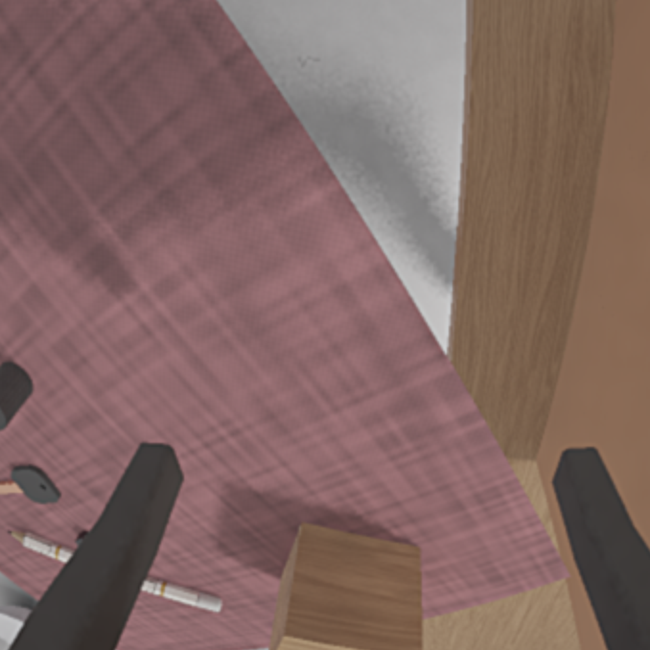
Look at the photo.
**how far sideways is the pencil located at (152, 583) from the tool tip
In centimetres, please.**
left by 12.5 cm

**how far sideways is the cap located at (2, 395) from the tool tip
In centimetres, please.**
left by 14.3 cm

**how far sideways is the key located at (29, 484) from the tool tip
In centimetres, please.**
left by 17.4 cm

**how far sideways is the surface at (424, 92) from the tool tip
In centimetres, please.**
right by 1.4 cm

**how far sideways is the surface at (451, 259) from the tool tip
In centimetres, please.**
right by 2.4 cm

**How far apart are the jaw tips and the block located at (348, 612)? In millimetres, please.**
102 mm

